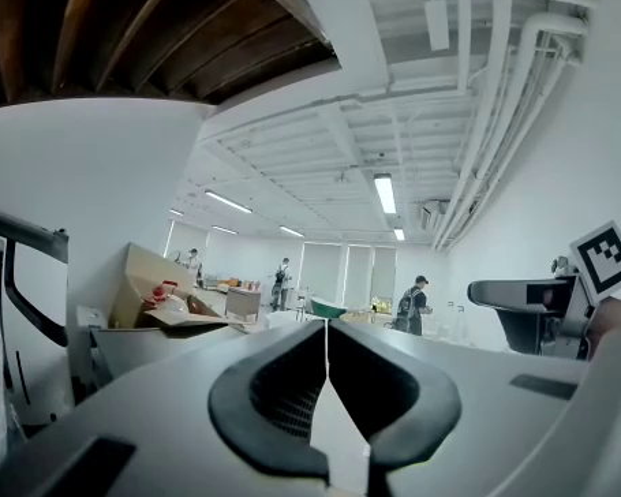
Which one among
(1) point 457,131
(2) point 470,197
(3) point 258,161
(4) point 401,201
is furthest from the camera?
(4) point 401,201

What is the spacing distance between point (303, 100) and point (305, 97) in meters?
0.032

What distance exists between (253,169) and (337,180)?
1.476 m

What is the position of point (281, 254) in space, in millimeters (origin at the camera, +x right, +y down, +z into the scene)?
(-806, 178, 5787)

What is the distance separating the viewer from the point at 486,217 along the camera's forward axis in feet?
7.219

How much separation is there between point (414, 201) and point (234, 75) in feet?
10.691

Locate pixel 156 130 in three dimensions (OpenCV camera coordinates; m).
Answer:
(-1.184, -0.849, 1.203)

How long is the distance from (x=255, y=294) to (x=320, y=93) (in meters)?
4.797

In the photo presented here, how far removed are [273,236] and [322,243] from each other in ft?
4.627

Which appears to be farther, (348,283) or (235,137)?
(348,283)

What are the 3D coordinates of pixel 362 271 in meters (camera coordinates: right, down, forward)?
(1.411, 0.634, 5.546)

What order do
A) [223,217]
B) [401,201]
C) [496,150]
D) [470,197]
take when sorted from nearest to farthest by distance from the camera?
[496,150], [470,197], [401,201], [223,217]

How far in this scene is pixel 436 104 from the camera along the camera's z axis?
1.267 metres

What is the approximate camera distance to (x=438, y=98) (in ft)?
3.945

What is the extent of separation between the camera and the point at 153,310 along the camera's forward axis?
80.8 cm

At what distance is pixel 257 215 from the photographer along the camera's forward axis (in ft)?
15.800

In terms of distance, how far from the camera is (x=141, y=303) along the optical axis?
83.8 cm

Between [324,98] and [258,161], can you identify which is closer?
[324,98]

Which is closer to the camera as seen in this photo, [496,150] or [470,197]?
[496,150]

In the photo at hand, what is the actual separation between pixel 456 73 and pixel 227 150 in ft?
8.609

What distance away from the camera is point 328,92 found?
1160mm

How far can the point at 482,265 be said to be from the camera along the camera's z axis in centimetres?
225.1

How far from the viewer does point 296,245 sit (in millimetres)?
5808
